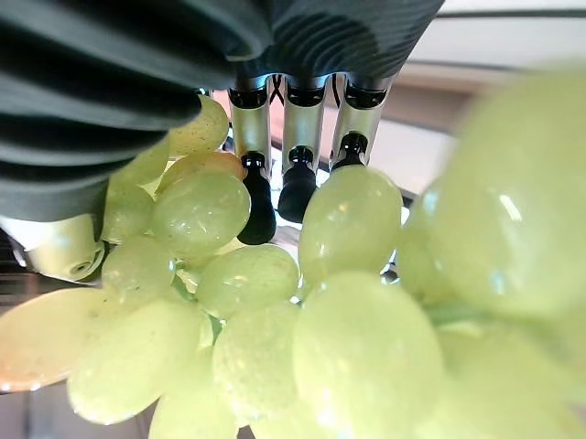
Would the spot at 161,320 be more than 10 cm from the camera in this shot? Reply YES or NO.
NO
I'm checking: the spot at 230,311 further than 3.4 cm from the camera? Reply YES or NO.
YES
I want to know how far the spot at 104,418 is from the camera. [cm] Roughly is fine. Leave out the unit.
7
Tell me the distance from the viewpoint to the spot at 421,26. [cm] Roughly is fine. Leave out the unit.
8
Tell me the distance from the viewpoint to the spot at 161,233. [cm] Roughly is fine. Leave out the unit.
10
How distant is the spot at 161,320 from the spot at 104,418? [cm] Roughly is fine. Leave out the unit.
2
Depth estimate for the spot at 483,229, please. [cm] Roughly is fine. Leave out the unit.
5
